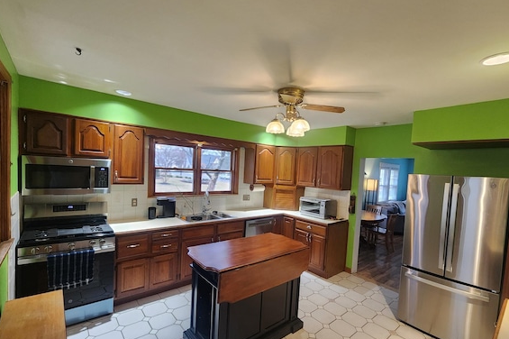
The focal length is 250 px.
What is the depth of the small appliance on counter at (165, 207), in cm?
362.5
